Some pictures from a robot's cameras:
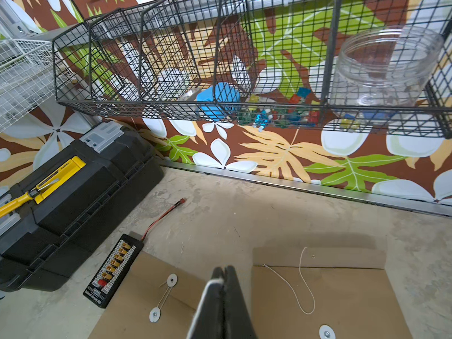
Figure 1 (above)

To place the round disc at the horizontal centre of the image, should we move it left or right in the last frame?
right
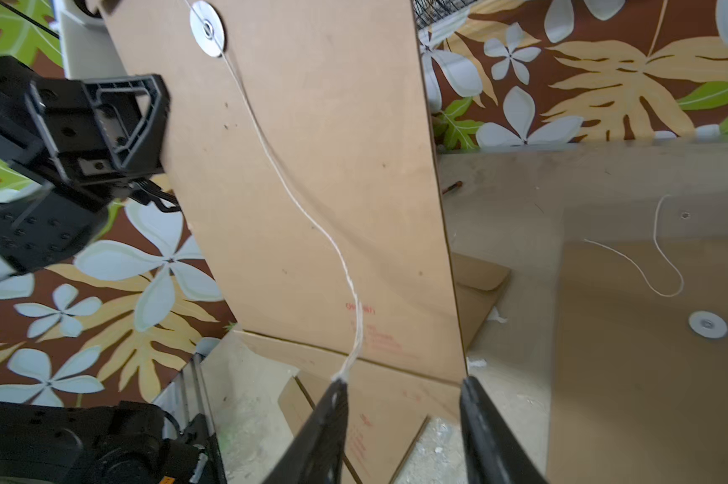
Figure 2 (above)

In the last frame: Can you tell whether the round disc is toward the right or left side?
right
